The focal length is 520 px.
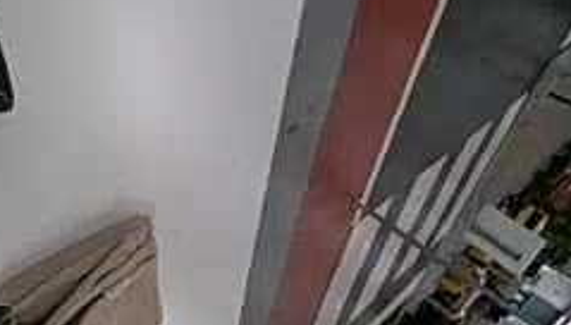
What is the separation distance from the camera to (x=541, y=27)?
4945mm

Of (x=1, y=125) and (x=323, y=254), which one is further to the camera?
(x=323, y=254)

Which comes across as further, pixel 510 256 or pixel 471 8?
pixel 510 256

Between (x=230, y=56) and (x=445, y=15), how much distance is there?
288.9 centimetres

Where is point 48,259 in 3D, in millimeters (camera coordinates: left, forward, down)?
(226, 463, 92)

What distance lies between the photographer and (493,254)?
7444 millimetres

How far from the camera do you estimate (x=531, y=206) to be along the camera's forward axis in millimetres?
8782

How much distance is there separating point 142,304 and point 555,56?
6373 mm

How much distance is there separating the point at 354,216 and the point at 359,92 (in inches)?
50.97

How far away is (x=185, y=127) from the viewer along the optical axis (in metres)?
0.528

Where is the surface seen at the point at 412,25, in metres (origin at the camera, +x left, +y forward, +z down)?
(-0.640, 2.901, -0.709)

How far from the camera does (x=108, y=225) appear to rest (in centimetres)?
51.0

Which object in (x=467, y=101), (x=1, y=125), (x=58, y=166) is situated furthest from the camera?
(x=467, y=101)

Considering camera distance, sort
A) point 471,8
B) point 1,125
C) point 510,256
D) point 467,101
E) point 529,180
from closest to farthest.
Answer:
point 1,125
point 471,8
point 467,101
point 510,256
point 529,180

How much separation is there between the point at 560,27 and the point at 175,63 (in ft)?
18.957

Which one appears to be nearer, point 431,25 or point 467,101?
point 431,25

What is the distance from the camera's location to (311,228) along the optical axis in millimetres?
3381

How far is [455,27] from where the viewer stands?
3.379m

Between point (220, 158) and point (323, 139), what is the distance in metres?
2.228

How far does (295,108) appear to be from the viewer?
7.955 feet

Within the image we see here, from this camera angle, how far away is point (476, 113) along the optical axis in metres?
4.856

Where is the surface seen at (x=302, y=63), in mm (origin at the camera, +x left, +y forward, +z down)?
(-59, 2269, -415)

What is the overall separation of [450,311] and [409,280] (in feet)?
4.988
